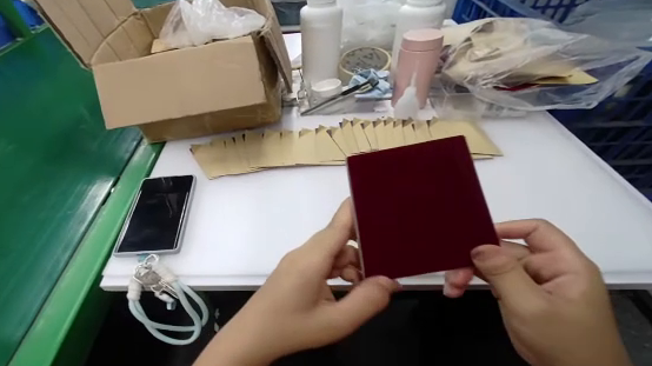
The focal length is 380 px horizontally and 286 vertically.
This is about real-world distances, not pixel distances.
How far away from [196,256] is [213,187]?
0.135 meters

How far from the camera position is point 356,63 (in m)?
0.749

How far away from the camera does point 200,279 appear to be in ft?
1.212

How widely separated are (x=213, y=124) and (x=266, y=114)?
0.084 meters

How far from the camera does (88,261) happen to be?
1.239 ft

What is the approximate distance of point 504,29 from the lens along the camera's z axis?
26.81 inches

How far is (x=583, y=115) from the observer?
30.13 inches

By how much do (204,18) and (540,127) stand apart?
0.541 m

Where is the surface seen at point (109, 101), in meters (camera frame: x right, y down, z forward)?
(-0.278, -0.139, 0.453)

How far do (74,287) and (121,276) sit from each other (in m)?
0.052

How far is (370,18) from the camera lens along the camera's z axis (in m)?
0.716

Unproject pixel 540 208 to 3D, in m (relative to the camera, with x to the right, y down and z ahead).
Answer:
(0.206, 0.036, 0.417)

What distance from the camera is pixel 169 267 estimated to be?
0.369 metres

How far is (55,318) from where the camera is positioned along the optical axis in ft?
1.075

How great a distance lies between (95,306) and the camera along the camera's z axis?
0.359 meters

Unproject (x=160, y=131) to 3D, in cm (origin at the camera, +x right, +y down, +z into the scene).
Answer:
(-26.2, -10.8, 56.8)

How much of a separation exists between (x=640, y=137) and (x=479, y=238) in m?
0.740
